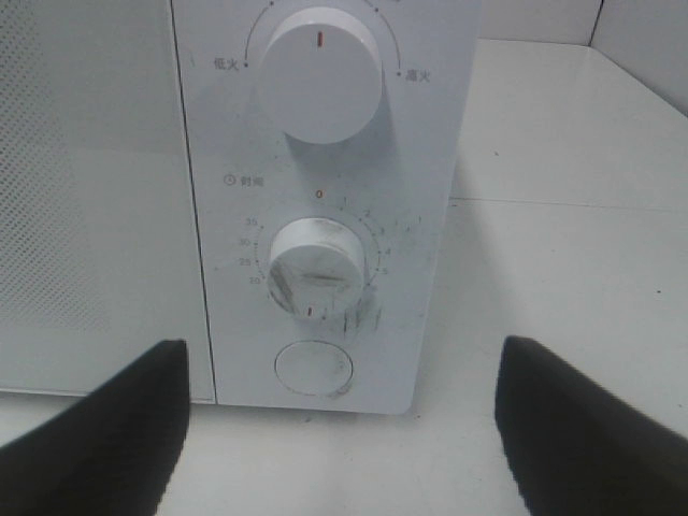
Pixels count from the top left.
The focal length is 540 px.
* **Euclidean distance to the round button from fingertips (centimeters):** 12.9
